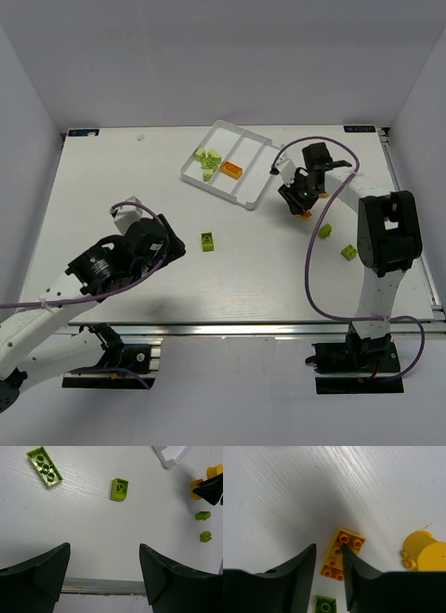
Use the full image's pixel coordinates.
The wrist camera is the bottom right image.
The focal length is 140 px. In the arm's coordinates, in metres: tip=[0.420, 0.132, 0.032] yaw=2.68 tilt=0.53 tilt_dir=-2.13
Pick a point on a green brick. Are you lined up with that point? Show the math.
Green brick: pixel (325, 605)
Where the gripper would land: (328, 546)
Error right in the picture ≈ -0.005 m
Error up in the picture ≈ -0.097 m
Picture right, in the arm's axes = (cos(yaw), sin(yaw)) = (cos(2.68), sin(2.68)) = (-0.895, 0.445)
Picture up, in the arm's axes = (-sin(yaw), cos(yaw)) = (-0.445, -0.895)
Move = error right × picture right + error up × picture up = -0.005 × (-0.895, 0.445) + (-0.097) × (-0.445, -0.895) = (0.048, 0.085) m
New position = tip + move = (0.420, 0.132) + (0.048, 0.085) = (0.468, 0.217) m
Distance to move = √(0.048² + 0.085²) = 0.098 m
Lined up (within 0.02 m)? 0.098 ≥ 0.02, so no
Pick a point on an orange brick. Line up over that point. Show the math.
Orange brick: pixel (336, 559)
Where the gripper would land: (328, 546)
Error right in the picture ≈ 0.009 m
Error up in the picture ≈ -0.013 m
Picture right, in the arm's axes = (cos(yaw), sin(yaw)) = (cos(2.68), sin(2.68)) = (-0.895, 0.445)
Picture up, in the arm's axes = (-sin(yaw), cos(yaw)) = (-0.445, -0.895)
Move = error right × picture right + error up × picture up = 0.009 × (-0.895, 0.445) + (-0.013) × (-0.445, -0.895) = (-0.002, 0.016) m
New position = tip + move = (0.420, 0.132) + (-0.002, 0.016) = (0.418, 0.148) m
Distance to move = √((-0.002)² + 0.016²) = 0.016 m
Lined up before the move (within 0.02 m)? 0.016 < 0.02, so yes
